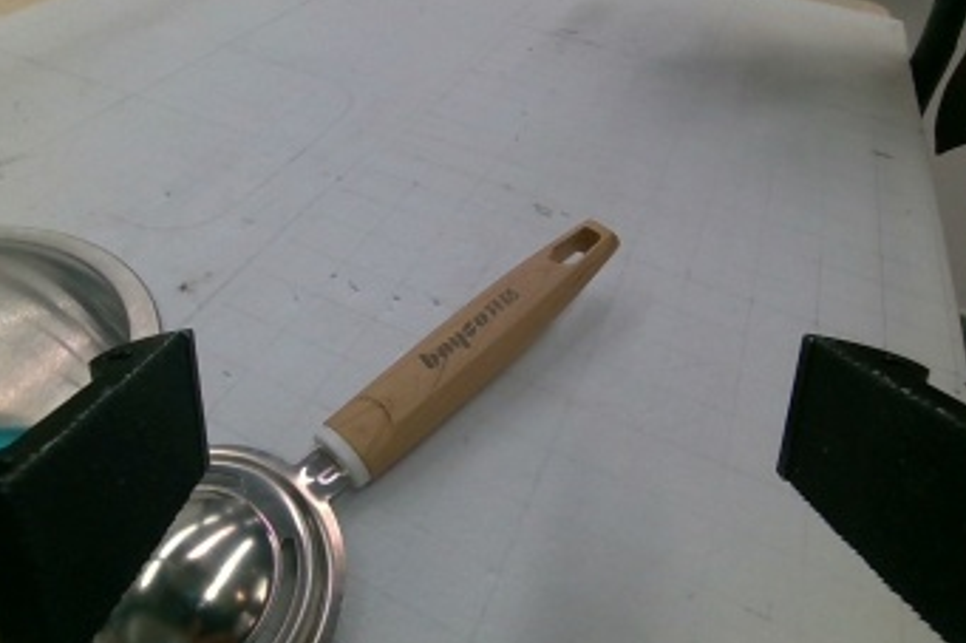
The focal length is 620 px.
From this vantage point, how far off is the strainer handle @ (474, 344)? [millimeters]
185
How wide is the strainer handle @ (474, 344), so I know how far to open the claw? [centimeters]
2.2
